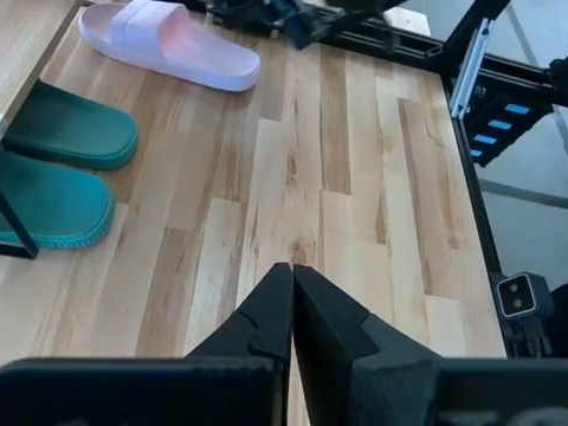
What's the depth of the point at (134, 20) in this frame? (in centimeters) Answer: The depth is 48.7 centimeters.
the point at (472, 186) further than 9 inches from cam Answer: yes
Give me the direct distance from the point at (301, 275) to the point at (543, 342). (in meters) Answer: 0.448 meters or so.
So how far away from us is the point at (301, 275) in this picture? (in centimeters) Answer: 9.8 centimeters or so.
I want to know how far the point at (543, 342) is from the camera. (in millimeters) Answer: That's 426 millimeters.
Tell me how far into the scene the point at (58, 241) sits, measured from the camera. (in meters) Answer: Depth: 0.353 meters.
